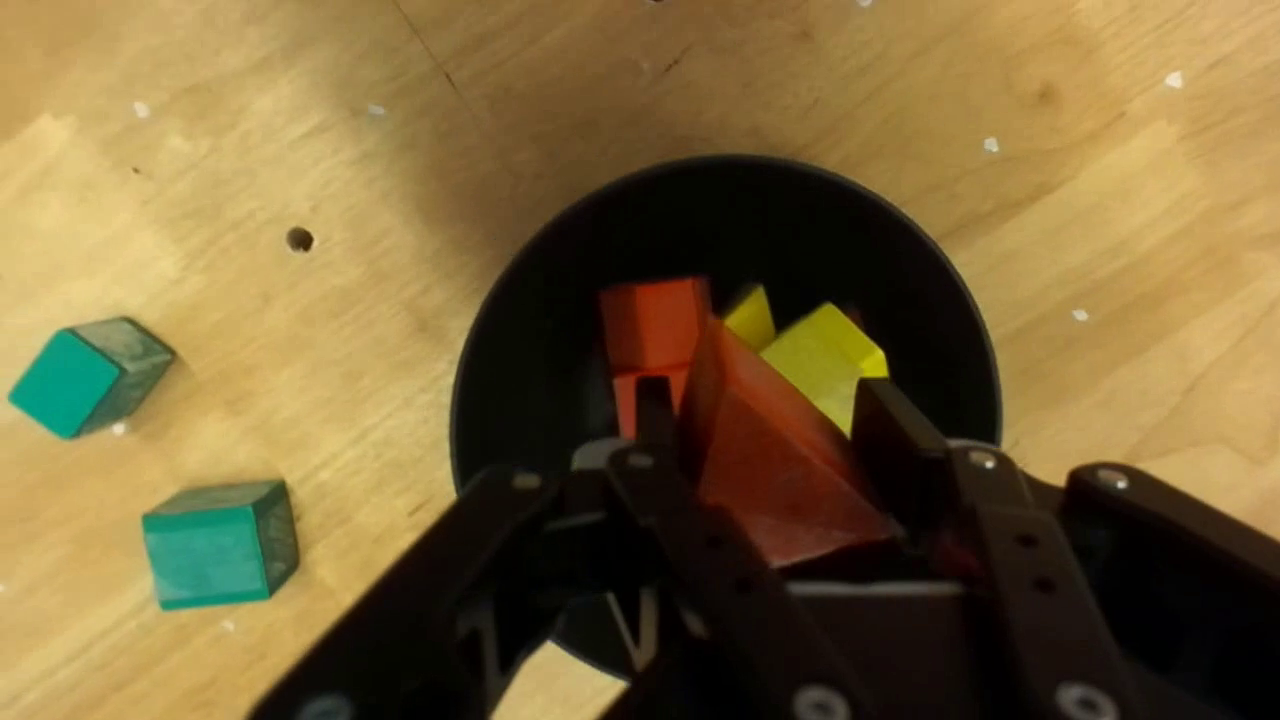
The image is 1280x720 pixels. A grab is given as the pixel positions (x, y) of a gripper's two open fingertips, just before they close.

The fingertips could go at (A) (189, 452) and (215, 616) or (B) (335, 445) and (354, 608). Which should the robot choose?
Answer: A

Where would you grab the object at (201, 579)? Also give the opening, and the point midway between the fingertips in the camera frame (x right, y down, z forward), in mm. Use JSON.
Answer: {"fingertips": [[226, 456], [274, 606]], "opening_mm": 64, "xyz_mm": [-153, 66, 286]}

